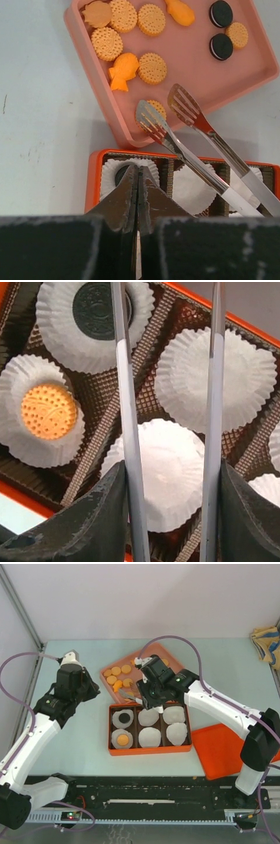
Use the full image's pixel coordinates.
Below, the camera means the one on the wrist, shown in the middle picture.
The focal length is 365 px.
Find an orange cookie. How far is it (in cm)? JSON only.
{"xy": [48, 411], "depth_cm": 30.4}
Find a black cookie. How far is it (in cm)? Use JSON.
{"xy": [99, 309], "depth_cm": 27.9}
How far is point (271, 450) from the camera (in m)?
0.294
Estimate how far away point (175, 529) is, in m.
0.314
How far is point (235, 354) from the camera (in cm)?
28.1
